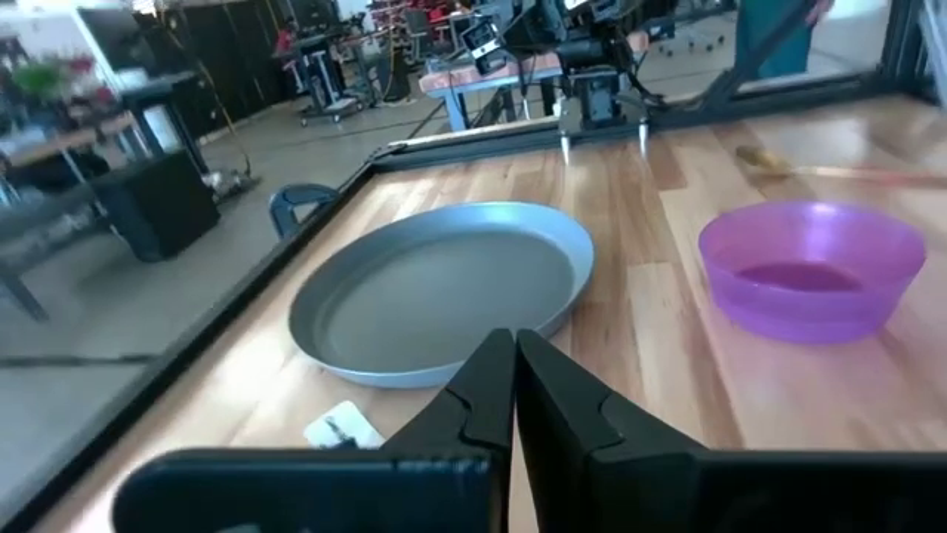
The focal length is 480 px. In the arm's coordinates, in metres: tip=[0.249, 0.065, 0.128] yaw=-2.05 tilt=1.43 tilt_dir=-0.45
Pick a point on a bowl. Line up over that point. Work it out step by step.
Bowl: at (814, 264)
Spot straight below the gripper: below the picture
Offset right in the picture ≈ 0.207 m
Offset up in the picture ≈ 0.215 m
Picture right, in the arm's axes = (cos(yaw), sin(yaw)) = (cos(-2.05), sin(-2.05)) = (-0.461, -0.887)
Picture up, in the arm's axes = (-sin(yaw), cos(yaw)) = (0.887, -0.461)
Move = offset right · picture right + offset up · picture up = 0.207 · (-0.461, -0.887) + 0.215 · (0.887, -0.461) = (0.095, -0.283) m
Goal = tip + move = (0.249, 0.065) + (0.095, -0.283) = (0.344, -0.218) m
Distance to move = √(0.095² + (-0.283)²) = 0.299 m
Lined up before moving (within 0.02 m)? 0.299 ≥ 0.02, so no
